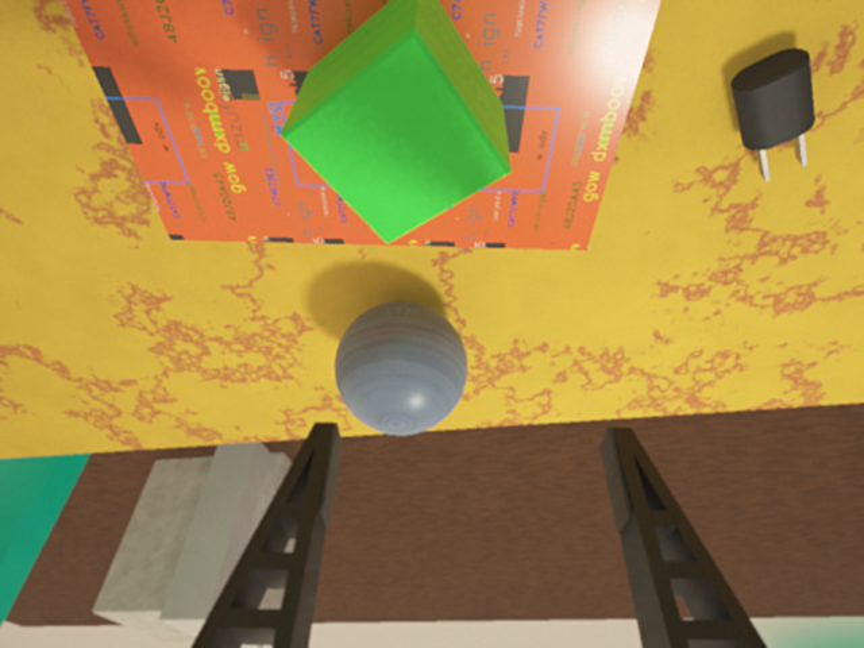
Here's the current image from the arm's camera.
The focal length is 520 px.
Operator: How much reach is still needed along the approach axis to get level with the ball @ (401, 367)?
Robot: ~2.8 inches
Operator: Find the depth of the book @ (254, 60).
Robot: ~6.7 inches
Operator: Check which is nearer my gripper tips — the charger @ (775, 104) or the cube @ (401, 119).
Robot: the cube
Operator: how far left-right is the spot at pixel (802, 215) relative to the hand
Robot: 5.9 inches right
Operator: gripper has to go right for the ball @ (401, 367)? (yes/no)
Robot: no
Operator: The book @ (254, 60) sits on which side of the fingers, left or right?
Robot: left
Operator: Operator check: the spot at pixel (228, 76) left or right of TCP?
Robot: left
